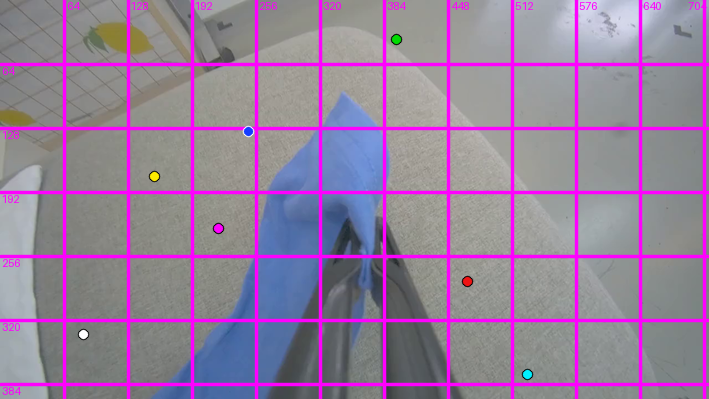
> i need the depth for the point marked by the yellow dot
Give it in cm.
around 24.7 cm
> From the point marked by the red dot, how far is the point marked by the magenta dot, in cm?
around 19.4 cm
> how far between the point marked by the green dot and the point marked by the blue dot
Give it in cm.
around 71.5 cm
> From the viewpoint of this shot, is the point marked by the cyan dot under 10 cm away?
no
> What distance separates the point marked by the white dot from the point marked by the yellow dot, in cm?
around 13.4 cm
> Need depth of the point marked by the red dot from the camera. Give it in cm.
around 19.4 cm
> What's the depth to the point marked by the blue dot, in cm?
around 26.2 cm
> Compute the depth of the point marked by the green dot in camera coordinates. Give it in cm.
around 80.4 cm
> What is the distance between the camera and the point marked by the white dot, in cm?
around 18.9 cm
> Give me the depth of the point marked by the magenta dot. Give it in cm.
around 21.8 cm
